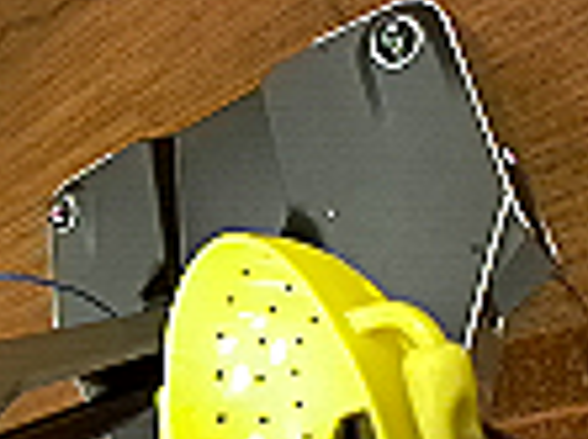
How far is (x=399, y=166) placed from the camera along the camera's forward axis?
47.2cm

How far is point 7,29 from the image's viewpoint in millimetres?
1213

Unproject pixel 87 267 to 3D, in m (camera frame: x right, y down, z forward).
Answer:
(-0.289, 0.068, 0.704)

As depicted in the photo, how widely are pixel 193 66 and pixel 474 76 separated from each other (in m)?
0.641

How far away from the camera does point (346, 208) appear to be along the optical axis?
49.7 centimetres

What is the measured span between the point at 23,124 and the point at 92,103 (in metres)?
0.219

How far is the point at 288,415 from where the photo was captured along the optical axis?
18.2 cm

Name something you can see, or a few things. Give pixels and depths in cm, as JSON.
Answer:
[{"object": "yellow-green plastic bowl", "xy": [278, 357], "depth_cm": 18.9}]

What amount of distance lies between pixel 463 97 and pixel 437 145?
0.052 metres

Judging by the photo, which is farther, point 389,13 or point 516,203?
point 389,13

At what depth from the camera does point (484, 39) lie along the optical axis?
0.674 meters

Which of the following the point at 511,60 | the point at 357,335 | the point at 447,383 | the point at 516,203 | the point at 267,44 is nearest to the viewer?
the point at 447,383

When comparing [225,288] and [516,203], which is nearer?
[225,288]

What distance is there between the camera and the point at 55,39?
1129 mm

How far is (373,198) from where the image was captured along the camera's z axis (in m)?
0.482

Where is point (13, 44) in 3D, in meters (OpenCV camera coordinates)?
(-0.664, -0.417, 1.207)

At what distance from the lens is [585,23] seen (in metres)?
0.628

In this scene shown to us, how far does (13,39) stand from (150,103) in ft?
1.539
